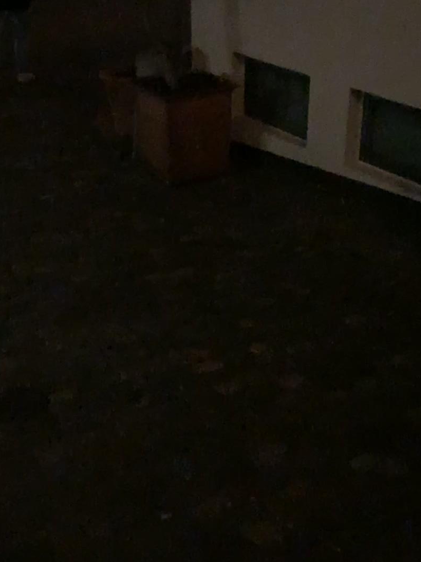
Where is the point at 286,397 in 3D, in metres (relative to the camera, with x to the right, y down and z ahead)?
(0.24, 0.36, 2.66)

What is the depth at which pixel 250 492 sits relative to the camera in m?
2.21

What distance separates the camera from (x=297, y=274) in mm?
3596

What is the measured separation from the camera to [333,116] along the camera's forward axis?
180 inches

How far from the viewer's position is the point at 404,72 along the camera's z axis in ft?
13.1

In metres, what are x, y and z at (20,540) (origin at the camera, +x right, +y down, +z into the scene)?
(-0.45, 0.61, 2.06)

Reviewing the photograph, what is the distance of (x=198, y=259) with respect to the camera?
3.78m

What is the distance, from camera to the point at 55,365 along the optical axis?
2.87 m

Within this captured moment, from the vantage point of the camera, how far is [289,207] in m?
4.45

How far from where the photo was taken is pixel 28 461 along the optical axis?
2.36 m

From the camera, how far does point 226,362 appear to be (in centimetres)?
289
